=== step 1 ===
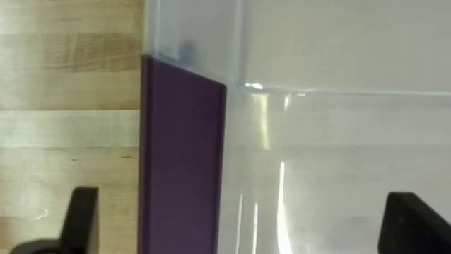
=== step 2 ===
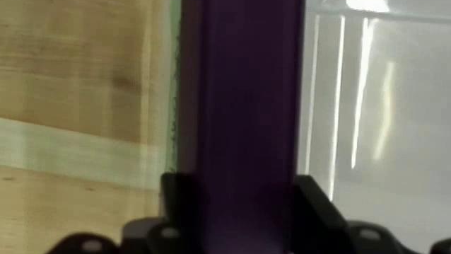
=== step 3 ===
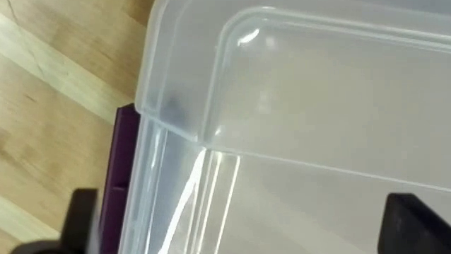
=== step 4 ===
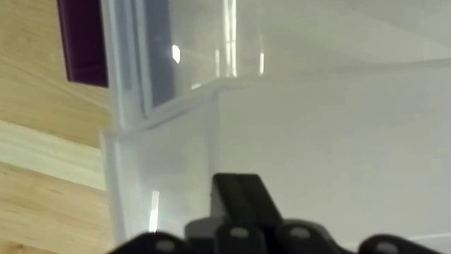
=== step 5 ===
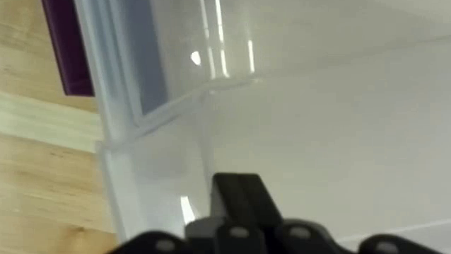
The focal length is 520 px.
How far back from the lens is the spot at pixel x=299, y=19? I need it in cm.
32.8 centimetres

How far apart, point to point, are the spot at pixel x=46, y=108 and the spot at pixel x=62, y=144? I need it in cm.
2.5 centimetres

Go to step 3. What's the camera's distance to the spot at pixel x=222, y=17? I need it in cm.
24.0 centimetres

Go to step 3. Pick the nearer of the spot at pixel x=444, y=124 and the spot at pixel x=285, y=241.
The spot at pixel x=444, y=124

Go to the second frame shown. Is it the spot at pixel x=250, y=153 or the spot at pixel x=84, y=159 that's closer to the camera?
The spot at pixel x=250, y=153

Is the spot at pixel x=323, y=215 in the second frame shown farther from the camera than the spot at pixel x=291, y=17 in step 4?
No

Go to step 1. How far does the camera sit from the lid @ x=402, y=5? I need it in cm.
20.8 centimetres

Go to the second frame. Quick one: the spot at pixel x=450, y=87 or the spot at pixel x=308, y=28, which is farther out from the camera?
The spot at pixel x=450, y=87

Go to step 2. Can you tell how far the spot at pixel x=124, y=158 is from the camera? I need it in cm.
31.2 centimetres

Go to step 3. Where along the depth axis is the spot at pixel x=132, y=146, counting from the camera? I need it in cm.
28.7 centimetres

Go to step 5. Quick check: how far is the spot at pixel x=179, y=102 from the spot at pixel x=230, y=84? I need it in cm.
3.4 centimetres

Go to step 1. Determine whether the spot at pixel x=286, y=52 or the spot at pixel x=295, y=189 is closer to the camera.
The spot at pixel x=286, y=52

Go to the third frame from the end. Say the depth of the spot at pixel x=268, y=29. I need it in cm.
24.5 centimetres

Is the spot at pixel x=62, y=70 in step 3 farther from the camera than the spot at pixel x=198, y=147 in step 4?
Yes

